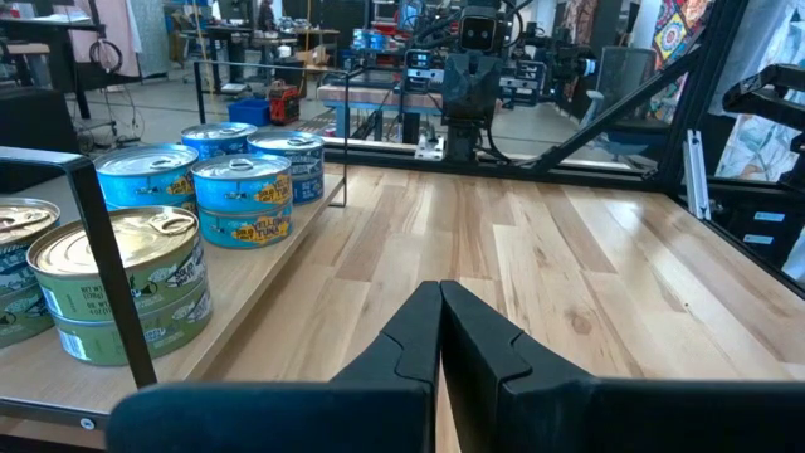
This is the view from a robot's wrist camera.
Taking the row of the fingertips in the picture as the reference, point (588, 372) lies below it.
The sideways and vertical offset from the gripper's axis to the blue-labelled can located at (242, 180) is 14.6 cm to the left and 2.0 cm down.
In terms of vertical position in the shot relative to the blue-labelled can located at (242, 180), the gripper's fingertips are further down.
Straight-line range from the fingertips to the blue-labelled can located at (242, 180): 27.6 cm.
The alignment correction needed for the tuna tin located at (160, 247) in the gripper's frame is 15.1 cm to the left and 3.3 cm down.
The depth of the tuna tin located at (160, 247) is 23.2 cm.
